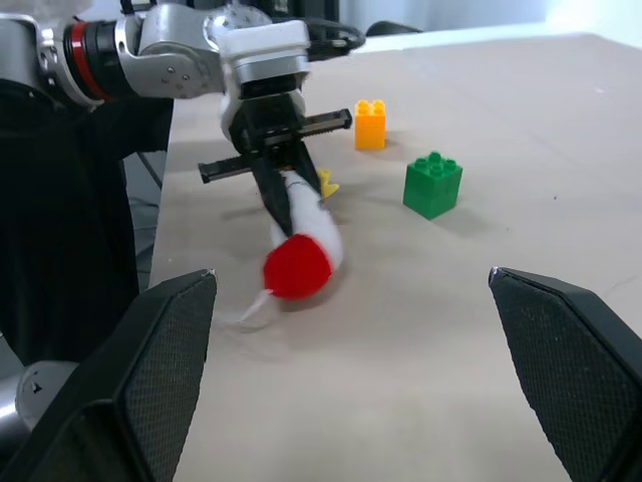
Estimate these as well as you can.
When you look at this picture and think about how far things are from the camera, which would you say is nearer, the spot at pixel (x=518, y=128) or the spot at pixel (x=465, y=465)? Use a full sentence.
Of the spot at pixel (x=518, y=128) and the spot at pixel (x=465, y=465), the lower depth value goes to the spot at pixel (x=465, y=465).
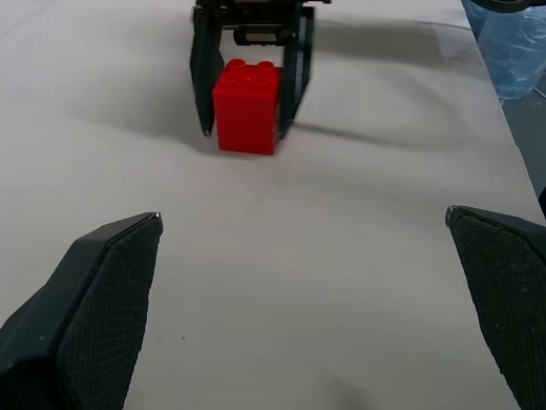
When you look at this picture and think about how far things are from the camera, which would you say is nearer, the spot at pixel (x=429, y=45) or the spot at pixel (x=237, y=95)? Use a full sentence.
Of the spot at pixel (x=429, y=45) and the spot at pixel (x=237, y=95), the lower depth value goes to the spot at pixel (x=237, y=95).
